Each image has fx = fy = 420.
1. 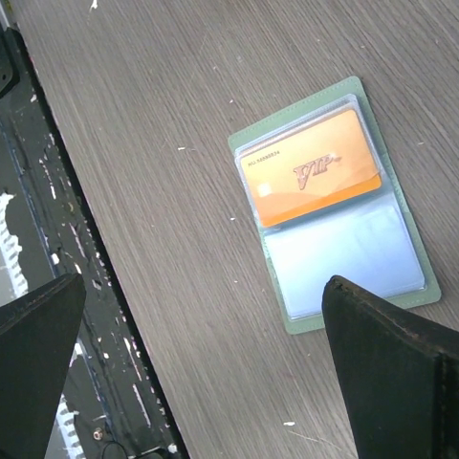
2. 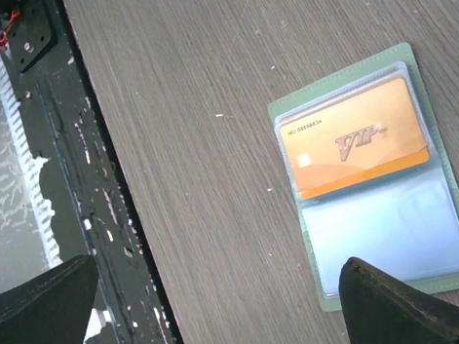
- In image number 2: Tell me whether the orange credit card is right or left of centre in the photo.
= right
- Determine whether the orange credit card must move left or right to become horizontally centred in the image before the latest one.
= left
